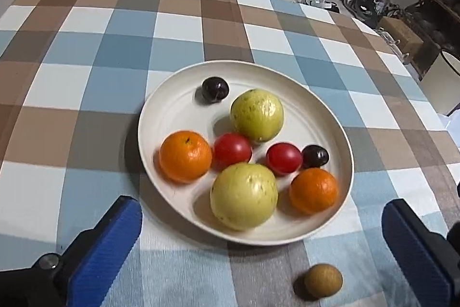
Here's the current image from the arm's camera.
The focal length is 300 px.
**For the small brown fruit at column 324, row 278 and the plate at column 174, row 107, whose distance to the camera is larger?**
It would be the plate.

